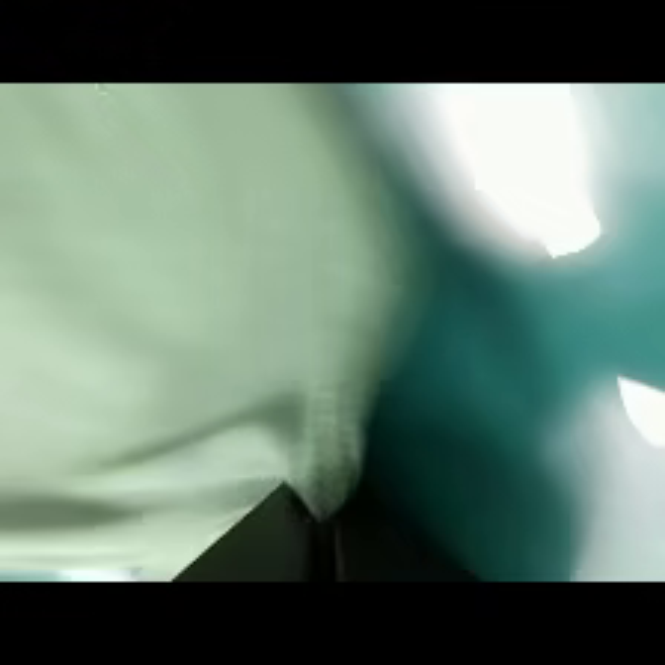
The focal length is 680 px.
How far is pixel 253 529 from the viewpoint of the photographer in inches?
5.84

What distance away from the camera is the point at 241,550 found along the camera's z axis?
0.138 m

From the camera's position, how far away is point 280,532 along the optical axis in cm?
14.7

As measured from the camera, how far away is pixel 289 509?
0.160 metres

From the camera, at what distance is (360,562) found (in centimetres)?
13.4

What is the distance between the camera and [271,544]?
141mm
